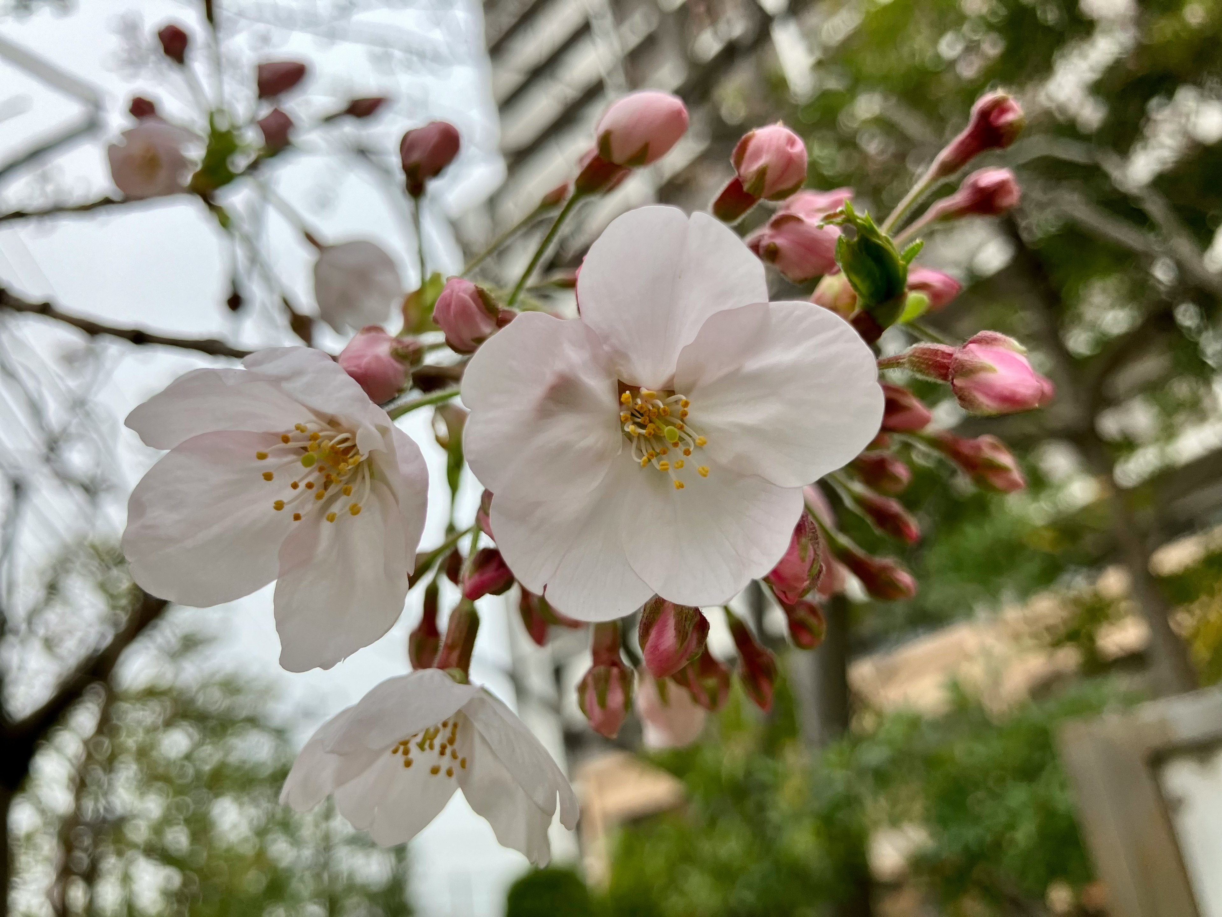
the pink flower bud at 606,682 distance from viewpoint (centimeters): 12.4
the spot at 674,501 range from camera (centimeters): 10.3
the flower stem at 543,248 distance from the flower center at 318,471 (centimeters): 3.1
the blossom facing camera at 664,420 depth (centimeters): 10.6
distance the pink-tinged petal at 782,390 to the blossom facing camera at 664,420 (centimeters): 1.2
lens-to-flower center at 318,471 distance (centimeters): 11.7
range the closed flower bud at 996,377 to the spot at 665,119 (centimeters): 4.4
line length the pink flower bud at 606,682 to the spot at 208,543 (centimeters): 4.2
